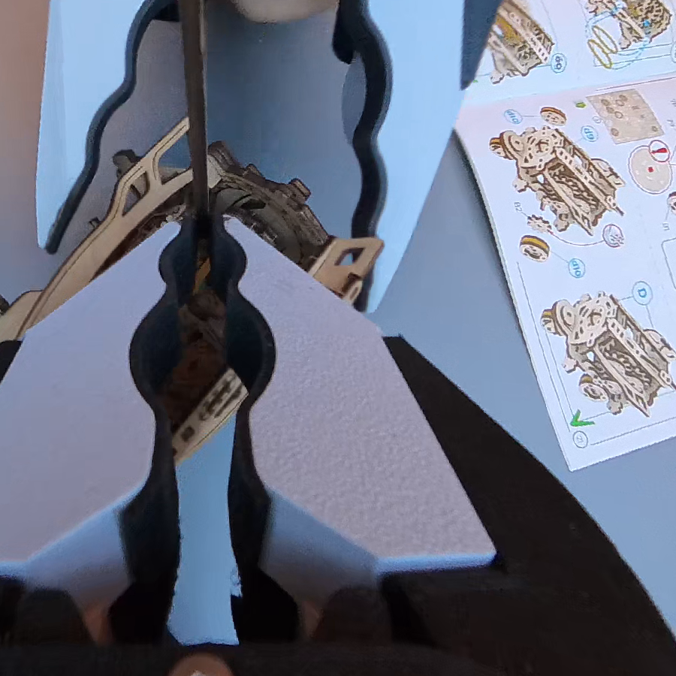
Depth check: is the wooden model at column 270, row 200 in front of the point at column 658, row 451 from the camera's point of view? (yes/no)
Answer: yes
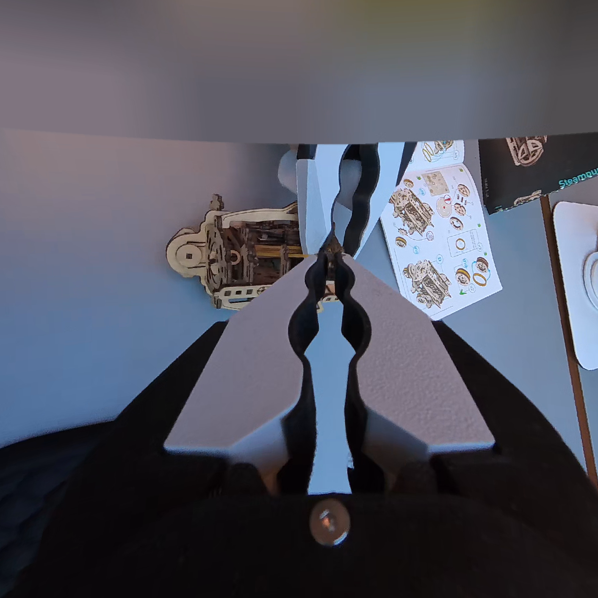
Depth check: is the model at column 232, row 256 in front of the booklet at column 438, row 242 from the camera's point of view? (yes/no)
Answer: yes
